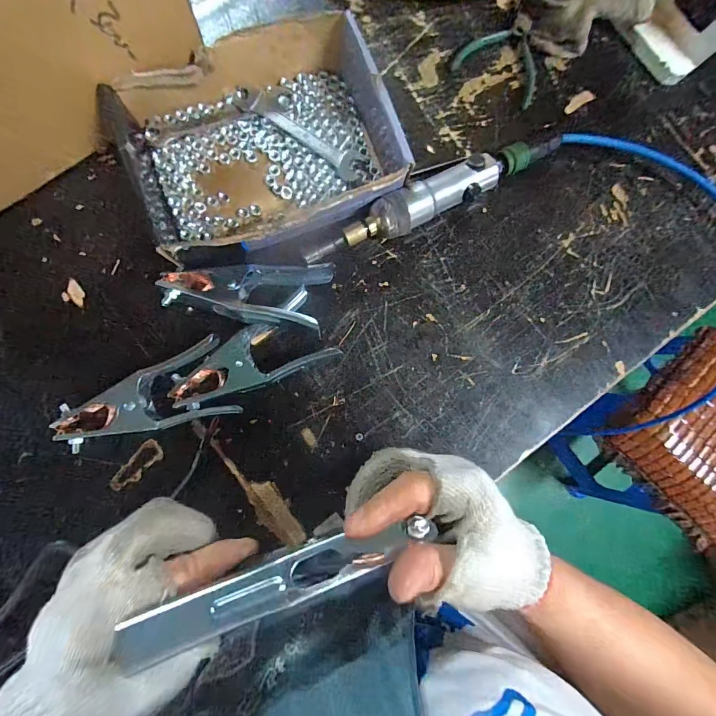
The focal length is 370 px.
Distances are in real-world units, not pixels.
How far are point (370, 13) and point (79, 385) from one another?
0.521 metres

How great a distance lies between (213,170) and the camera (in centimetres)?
39.2

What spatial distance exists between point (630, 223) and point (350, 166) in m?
0.326

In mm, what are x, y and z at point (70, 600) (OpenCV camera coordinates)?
(-142, 119, 183)

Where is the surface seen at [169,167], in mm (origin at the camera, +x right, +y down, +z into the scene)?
(-195, -198, 382)

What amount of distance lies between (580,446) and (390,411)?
0.922 m

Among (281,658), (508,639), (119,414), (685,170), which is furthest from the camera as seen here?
(685,170)

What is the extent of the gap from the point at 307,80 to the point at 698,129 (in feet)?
1.533

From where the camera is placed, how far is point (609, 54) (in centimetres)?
44.3

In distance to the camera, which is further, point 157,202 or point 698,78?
point 698,78

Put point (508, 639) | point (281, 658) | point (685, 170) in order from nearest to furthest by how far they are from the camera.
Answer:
point (281, 658) → point (508, 639) → point (685, 170)

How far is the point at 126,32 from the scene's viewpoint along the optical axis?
1.020 ft

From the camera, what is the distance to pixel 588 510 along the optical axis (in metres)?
1.235

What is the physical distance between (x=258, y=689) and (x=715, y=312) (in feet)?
3.390

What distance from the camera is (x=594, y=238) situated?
421 millimetres

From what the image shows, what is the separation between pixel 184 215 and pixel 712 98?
636mm

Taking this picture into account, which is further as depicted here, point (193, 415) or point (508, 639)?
point (193, 415)

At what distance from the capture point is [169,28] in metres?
0.328

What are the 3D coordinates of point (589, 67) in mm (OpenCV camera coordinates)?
(275, -346, 441)

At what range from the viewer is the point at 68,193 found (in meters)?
0.382

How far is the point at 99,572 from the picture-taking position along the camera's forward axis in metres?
0.188

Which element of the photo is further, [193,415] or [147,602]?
[193,415]

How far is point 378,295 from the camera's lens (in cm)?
39.7
